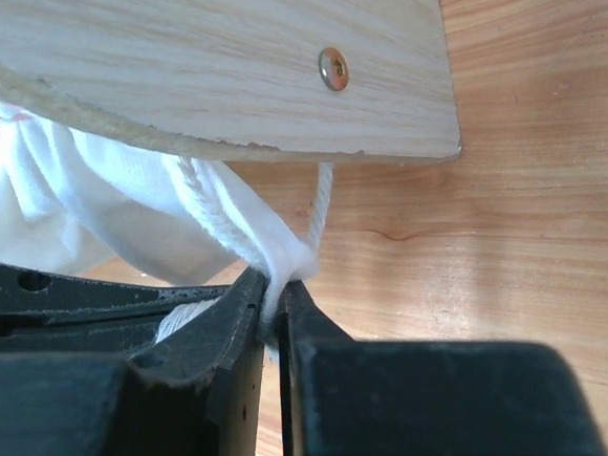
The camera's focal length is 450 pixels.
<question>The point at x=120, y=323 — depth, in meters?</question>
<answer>0.139 m</answer>
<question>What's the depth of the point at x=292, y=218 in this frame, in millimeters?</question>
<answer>267 mm</answer>
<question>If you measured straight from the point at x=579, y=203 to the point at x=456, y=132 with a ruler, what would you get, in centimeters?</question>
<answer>5.6 cm</answer>
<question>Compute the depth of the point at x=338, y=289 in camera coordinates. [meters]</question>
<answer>0.252 m</answer>
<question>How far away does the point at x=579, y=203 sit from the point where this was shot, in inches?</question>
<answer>7.0 in</answer>
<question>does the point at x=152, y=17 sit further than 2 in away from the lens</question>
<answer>yes</answer>
